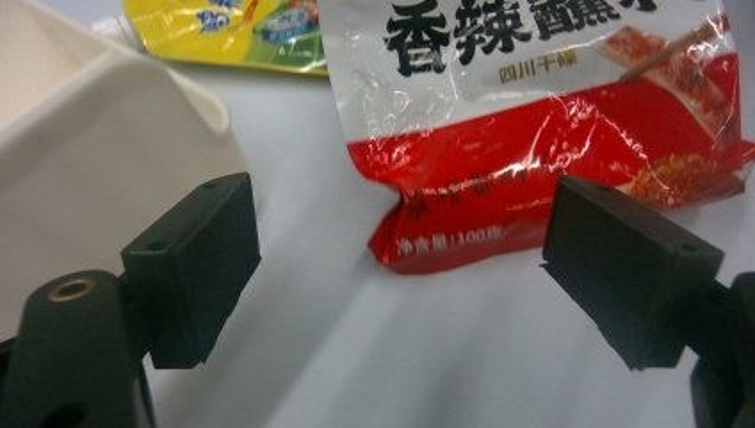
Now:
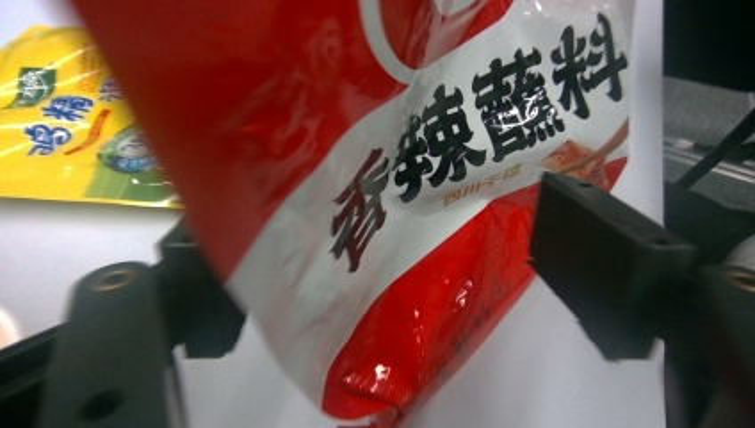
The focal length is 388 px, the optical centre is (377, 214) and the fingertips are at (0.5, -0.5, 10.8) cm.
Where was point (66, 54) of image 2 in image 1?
out of view
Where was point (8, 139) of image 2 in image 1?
[184, 21]
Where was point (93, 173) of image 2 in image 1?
[249, 44]
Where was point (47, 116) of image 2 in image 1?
[212, 4]
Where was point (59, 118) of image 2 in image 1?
[221, 6]
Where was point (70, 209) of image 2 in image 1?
[232, 75]
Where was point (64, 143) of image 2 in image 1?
[225, 25]
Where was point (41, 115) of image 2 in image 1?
[208, 3]
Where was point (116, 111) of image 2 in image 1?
[264, 1]
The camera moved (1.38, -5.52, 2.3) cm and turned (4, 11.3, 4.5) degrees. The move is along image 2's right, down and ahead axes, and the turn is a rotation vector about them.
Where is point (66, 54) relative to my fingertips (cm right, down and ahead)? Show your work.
In image 1: out of view, so can't triangulate
Depth ≈ 23.0 cm
Right of the camera ≈ -18.7 cm
Down from the camera ≈ -9.6 cm
Offset = (right, down, depth) − fingertips = (-18.7, -9.6, 23.0) − (0.5, -0.5, 10.8) = (-19.2, -9.1, 12.2) cm
Between the fingers? no
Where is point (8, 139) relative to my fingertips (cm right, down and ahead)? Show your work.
In image 1: (184, 21)
Lens distortion: small
With the camera's turn undone = (184, 21) rotated by (-4, -11.3, -4.5) degrees = (70, 51)
Disparity in y = 51 − 139 = -88 px
Pixels from centre = 51 − 214 = -163 px
Depth = (focal length × move down − pixels from centre × move ahead) / disparity = (388 × (-5.52) − (-163) × 2.3) / (-88) = (-2141.76 − (-374.9)) / (-88) = -1766.86 / (-88) = 20.1 cm
Right of the camera ≈ -19.3 cm
Down from the camera ≈ -3.9 cm
Offset = (right, down, depth) − fingertips = (-19.3, -3.9, 20.1) − (0.5, -0.5, 10.8) = (-19.8, -3.4, 9.3) cm
Between the fingers? no
